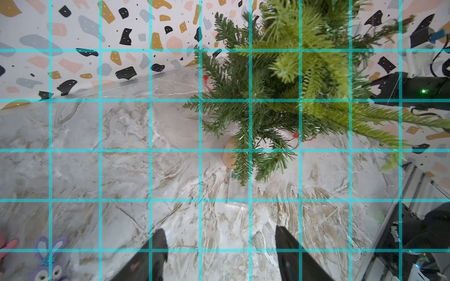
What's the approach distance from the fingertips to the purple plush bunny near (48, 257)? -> Projected onto the approach axis, the distance from the fingertips to the purple plush bunny near (48, 257) comes to 8.2 cm.
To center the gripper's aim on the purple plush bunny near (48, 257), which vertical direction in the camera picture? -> For the jaws to point directly at the purple plush bunny near (48, 257), the camera frame direction is down.
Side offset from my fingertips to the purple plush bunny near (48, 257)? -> Centering the tool tip on the purple plush bunny near (48, 257) calls for a sideways translation of 26.7 cm left.
